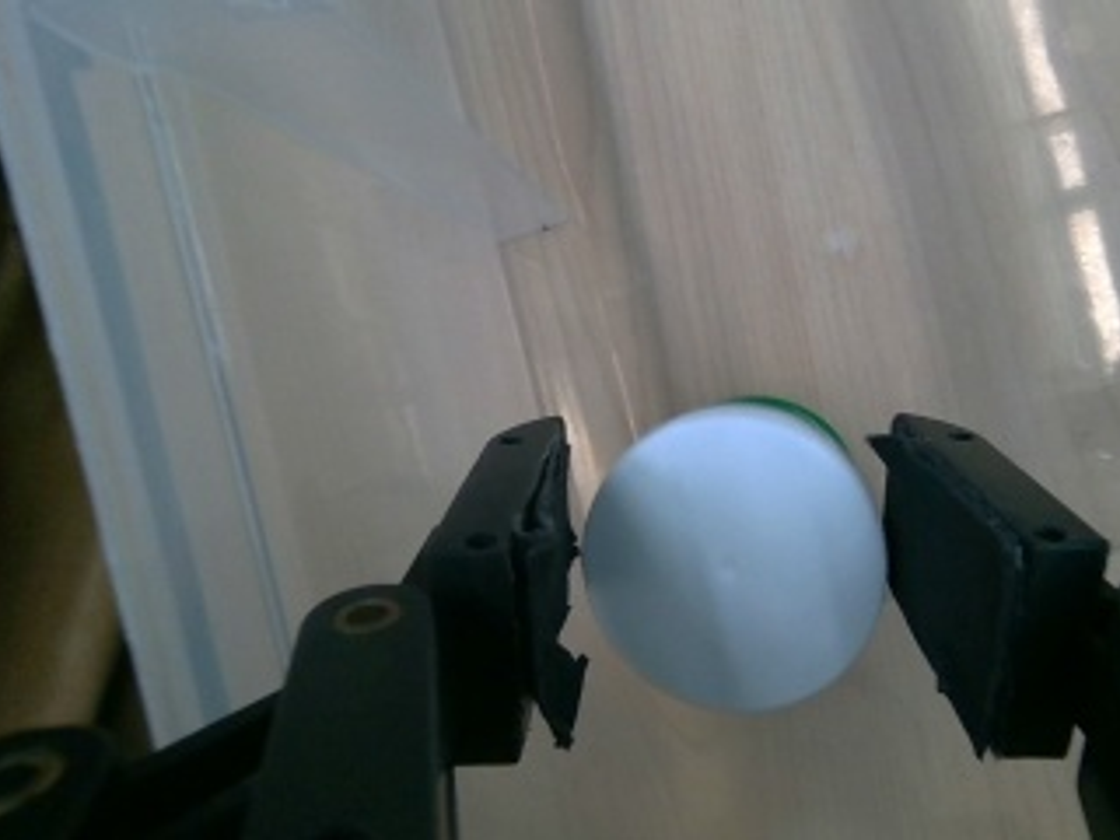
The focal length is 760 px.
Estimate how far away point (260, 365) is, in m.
0.17
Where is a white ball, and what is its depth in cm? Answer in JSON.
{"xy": [733, 551], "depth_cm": 8.1}
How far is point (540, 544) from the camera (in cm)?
7.5
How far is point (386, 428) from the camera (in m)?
0.17
